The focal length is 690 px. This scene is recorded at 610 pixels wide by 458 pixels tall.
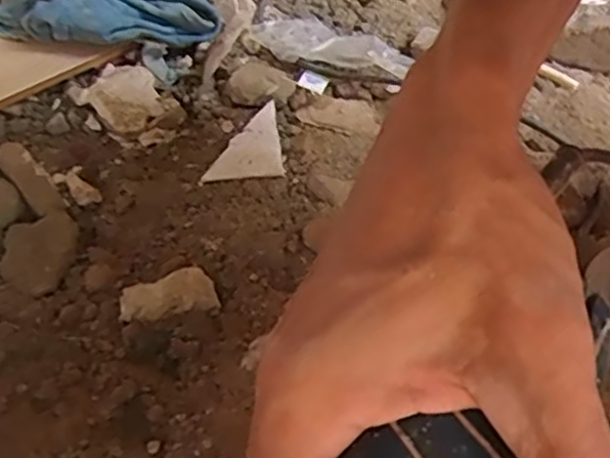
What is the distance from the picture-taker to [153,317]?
398 millimetres

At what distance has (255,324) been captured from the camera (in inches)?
16.17

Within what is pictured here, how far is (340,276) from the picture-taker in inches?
7.15

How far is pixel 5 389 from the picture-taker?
364 millimetres

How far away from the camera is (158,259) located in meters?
0.44

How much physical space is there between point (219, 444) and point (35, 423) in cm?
9.5

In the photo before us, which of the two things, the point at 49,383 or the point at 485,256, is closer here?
the point at 485,256

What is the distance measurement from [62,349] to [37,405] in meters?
0.03

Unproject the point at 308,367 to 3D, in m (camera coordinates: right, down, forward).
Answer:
(0.001, 0.034, 0.172)

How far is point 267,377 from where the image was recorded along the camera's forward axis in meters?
0.18

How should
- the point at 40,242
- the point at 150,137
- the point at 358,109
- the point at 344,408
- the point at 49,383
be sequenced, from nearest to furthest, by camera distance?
the point at 344,408 → the point at 49,383 → the point at 40,242 → the point at 150,137 → the point at 358,109

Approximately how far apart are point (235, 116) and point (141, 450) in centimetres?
27.0

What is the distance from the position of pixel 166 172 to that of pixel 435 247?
34.1cm

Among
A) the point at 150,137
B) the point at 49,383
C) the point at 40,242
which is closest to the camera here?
the point at 49,383

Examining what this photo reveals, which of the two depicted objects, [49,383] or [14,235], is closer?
[49,383]

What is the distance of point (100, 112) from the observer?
0.51 metres

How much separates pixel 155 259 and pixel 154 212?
43 millimetres

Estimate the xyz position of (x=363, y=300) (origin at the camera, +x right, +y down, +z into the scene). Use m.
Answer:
(0.015, 0.018, 0.176)

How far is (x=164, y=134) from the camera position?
502mm

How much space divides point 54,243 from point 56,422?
0.388 ft

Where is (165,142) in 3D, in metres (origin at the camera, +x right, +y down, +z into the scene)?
(-0.102, -0.063, 0.501)

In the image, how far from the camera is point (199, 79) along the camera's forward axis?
0.57m
